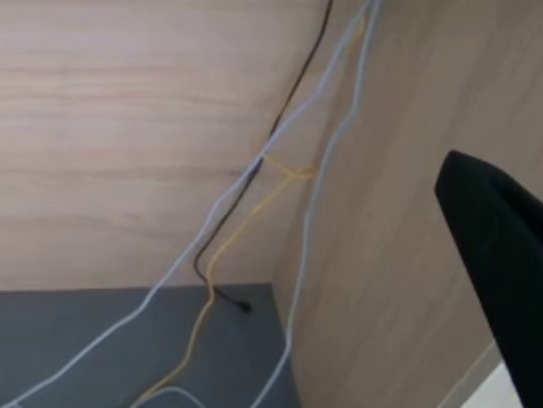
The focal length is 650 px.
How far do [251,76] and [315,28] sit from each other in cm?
11.1

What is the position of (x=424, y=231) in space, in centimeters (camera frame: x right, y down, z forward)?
(17.3, 3.3, 83.5)

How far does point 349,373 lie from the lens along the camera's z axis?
1.036 metres

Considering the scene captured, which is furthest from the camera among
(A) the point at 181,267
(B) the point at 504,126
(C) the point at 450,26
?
(A) the point at 181,267

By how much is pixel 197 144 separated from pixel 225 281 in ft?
1.189

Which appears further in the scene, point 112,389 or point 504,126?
point 112,389

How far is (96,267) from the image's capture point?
1.238 meters

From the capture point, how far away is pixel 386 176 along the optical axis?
91.4 cm

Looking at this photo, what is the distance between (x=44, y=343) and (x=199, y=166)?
0.437m

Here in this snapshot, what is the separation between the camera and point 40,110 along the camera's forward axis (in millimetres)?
954

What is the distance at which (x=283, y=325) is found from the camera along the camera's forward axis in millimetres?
1287

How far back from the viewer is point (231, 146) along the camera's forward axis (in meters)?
1.087

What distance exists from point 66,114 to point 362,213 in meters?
0.452

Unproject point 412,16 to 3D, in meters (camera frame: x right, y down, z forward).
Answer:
(0.163, -0.222, 0.847)

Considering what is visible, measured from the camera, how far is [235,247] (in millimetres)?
1263

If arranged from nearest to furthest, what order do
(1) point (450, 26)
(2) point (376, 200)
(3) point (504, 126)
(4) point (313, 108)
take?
(3) point (504, 126) < (1) point (450, 26) < (2) point (376, 200) < (4) point (313, 108)

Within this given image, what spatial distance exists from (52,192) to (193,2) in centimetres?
40.5

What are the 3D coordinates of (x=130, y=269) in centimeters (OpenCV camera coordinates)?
(-27.0, 12.8, 126.3)

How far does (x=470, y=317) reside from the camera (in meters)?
0.757

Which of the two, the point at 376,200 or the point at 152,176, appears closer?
the point at 376,200

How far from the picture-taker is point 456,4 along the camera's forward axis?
2.533ft

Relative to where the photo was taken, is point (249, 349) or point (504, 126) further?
point (249, 349)

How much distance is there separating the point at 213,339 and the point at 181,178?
32.8cm
